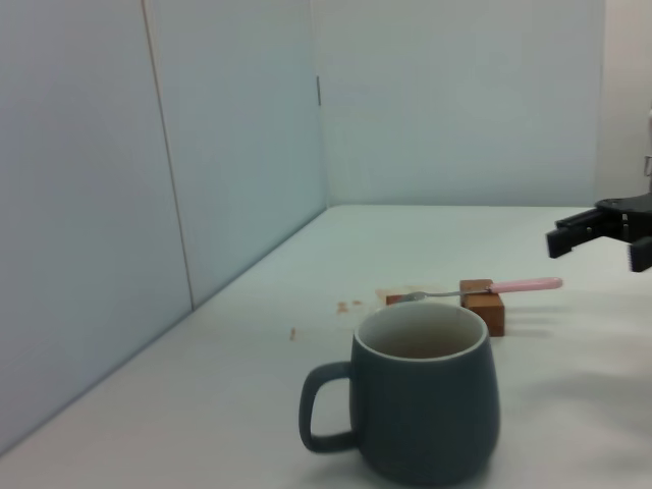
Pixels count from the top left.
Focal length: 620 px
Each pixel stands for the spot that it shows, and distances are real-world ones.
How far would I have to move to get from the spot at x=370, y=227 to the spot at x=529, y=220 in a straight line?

20.4 centimetres

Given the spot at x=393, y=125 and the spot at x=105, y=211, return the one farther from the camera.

The spot at x=393, y=125

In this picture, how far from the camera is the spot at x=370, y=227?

84.2 centimetres

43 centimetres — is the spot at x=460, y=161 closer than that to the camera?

Nope

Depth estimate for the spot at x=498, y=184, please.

88.1 centimetres

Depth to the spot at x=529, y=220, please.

80.0 centimetres

